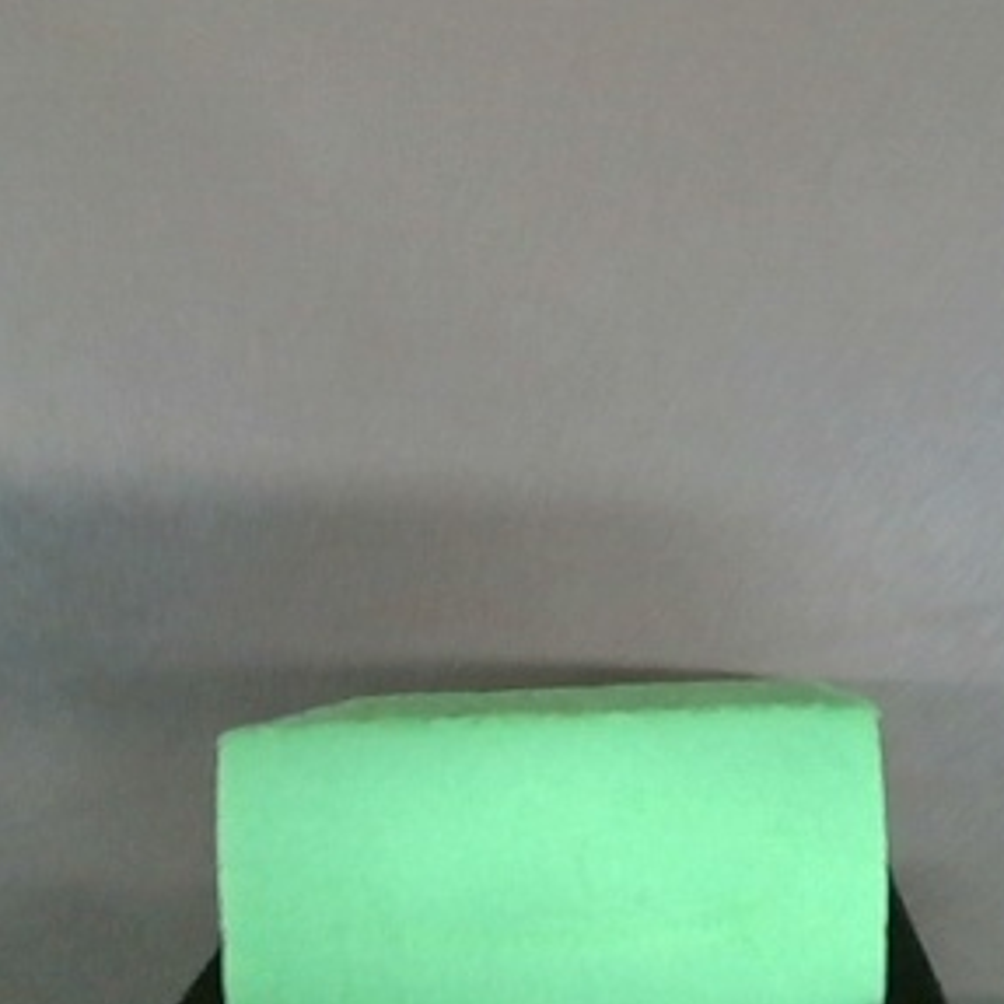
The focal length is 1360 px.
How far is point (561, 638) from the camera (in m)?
0.194
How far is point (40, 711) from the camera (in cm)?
19.1
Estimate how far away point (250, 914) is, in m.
0.120
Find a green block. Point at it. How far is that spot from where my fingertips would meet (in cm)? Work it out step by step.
Where the fingertips would meet: pixel (584, 914), depth ≈ 16.4 cm
Green block: pixel (550, 939), depth ≈ 11.9 cm
Ahead = object depth − fingertip depth = 11.9 − 16.4 = -4.5 cm
Right of the fingertips ≈ 0.0 cm
Down from the fingertips ≈ -1.4 cm
Total distance = √(ahead² + right² + down²) = √((-4.5)² + 0.0² + (-1.4)²) = 4.7 cm
